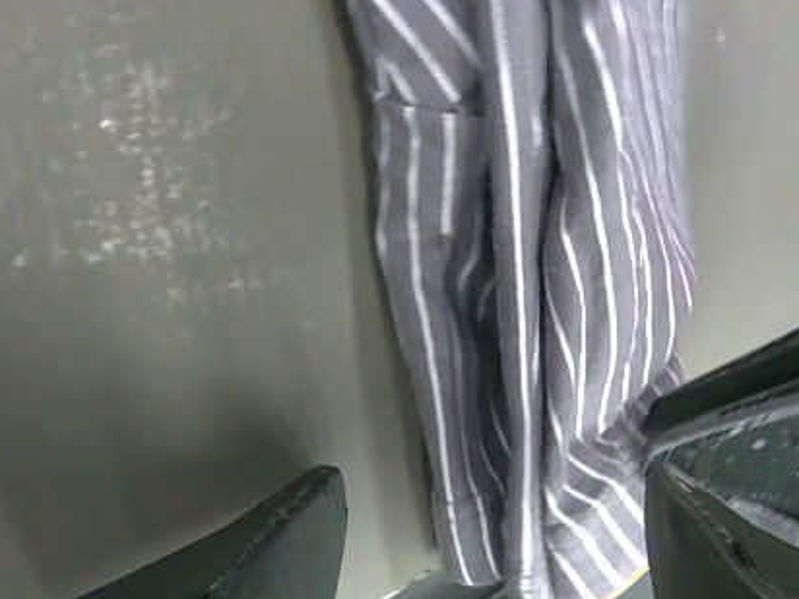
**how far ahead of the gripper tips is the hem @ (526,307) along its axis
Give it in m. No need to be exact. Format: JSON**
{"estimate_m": 0.02}

